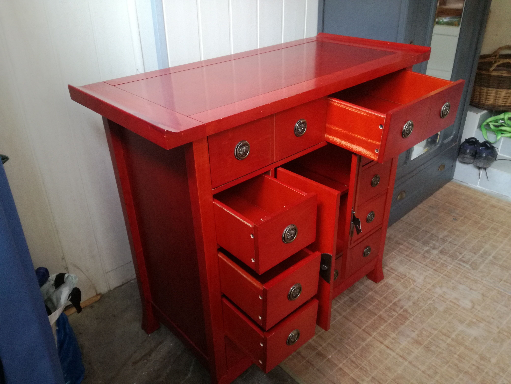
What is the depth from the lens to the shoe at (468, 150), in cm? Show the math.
Opposite edges: (472, 137), (464, 163)
Real size parallel to the image plane ≈ 18.2 cm
Apparent size = √((472 − 464)² + (163 − 137)²) = 27 px
Focal length ≈ 400 px
Distance from the camera = focal length × real size ÷ apparent size = 400 × 18.2 ÷ 27 = 269.6 cm
